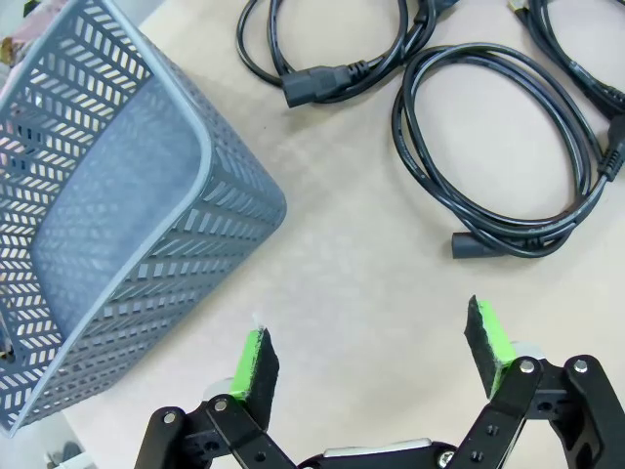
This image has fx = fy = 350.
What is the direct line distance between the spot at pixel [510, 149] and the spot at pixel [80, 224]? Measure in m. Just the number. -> 0.389
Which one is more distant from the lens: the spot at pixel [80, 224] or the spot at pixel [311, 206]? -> spot at pixel [80, 224]
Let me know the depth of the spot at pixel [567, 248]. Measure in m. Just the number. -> 0.202
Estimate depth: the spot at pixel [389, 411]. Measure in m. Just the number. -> 0.228
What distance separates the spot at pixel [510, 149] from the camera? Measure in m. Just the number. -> 0.216
